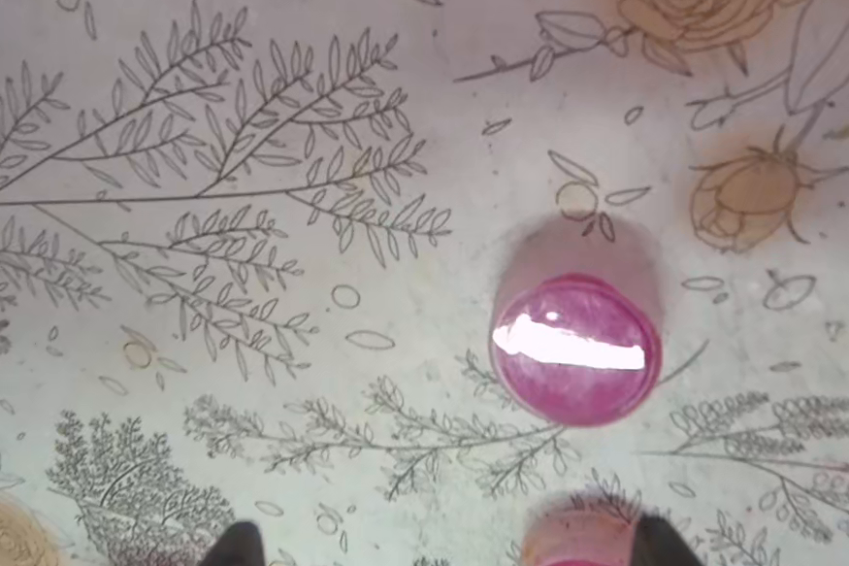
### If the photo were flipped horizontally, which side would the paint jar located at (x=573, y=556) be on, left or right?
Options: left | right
left

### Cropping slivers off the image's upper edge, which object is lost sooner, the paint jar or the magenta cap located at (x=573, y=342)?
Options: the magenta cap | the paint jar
the magenta cap

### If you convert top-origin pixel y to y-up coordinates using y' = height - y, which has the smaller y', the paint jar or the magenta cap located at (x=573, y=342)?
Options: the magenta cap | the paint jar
the paint jar

